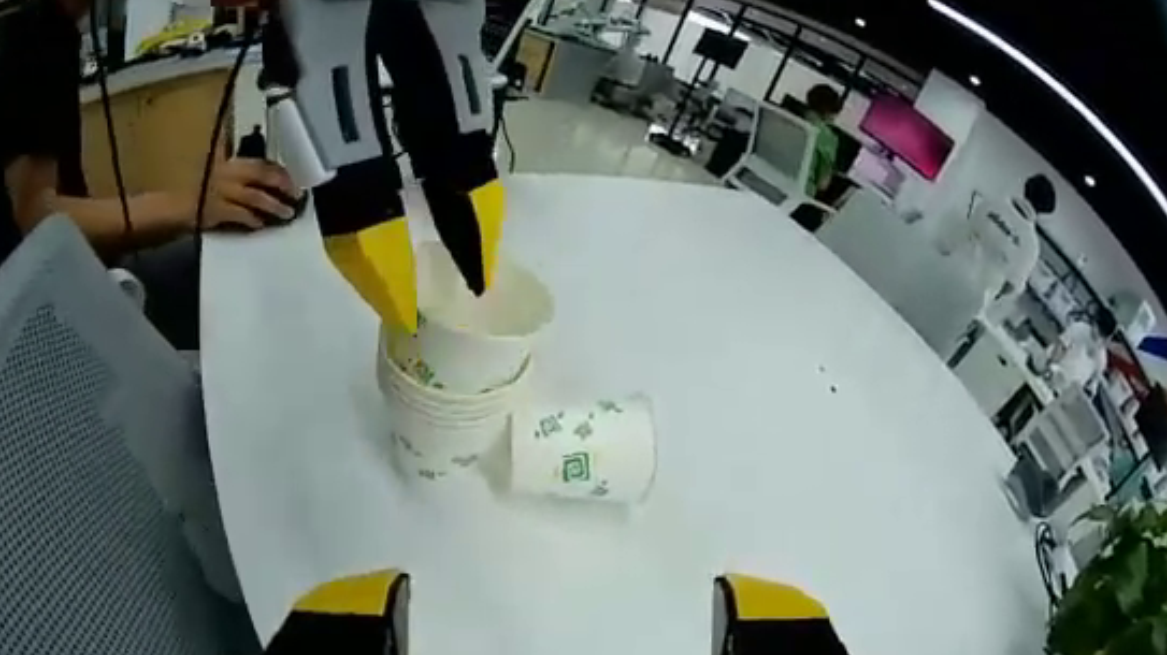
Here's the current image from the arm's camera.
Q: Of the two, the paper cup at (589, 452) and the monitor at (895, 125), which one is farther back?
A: Looks like the monitor.
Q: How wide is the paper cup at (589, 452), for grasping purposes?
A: Approximately 2.2 in.
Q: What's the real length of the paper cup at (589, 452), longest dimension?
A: Best guess, 3.2 in.
